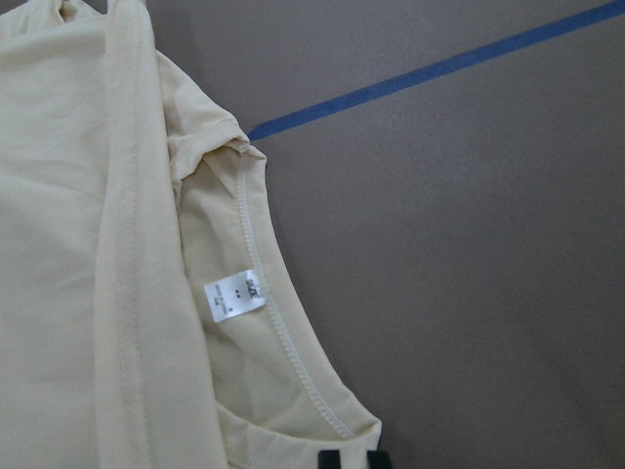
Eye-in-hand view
Operator: between the point at [383, 447] and the point at [68, 159] which is further from camera
A) the point at [383, 447]
B) the point at [68, 159]
Robot: B
Operator: Next: the point at [88, 296] or the point at [147, 123], which is closer to the camera?
A) the point at [88, 296]
B) the point at [147, 123]
Robot: A
Operator: The point at [167, 389] is how far from the camera?
A) 2 inches
B) 8 inches
C) 4 inches
D) 1 inch
Robot: B
Operator: Camera-to-point at [553, 322] range?
A) 4 inches
B) 8 inches
C) 17 inches
Robot: B
Operator: what depth is the point at [239, 193] at
A) 14 inches
B) 10 inches
Robot: B
